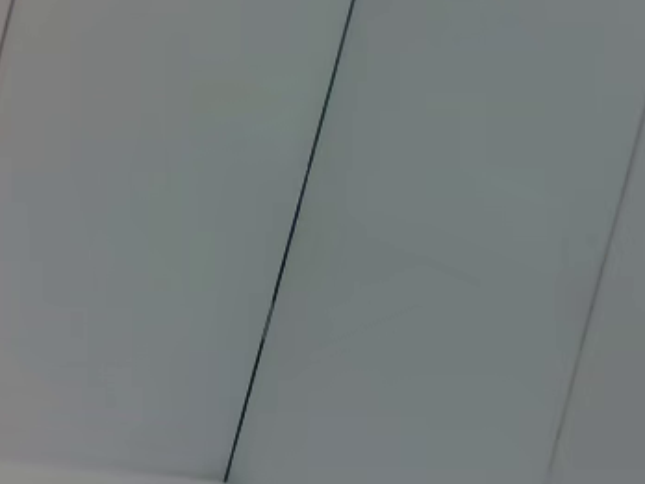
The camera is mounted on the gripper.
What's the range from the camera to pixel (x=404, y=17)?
Approx. 121.2 centimeters
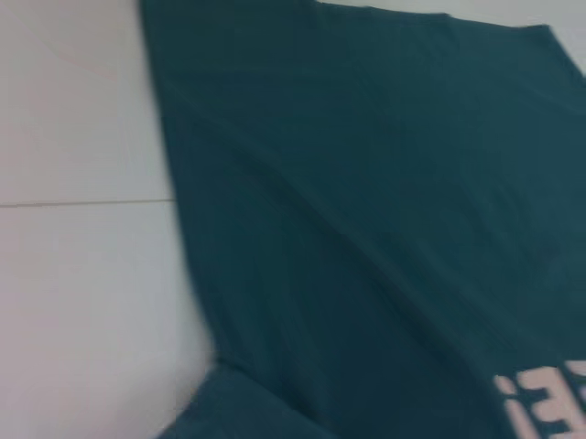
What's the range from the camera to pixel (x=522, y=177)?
Approx. 50.4 centimeters
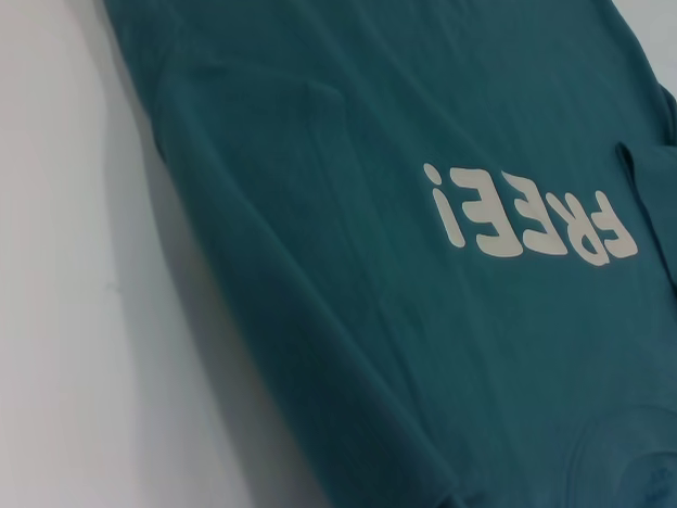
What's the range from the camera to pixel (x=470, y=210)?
Approx. 33.8 centimeters
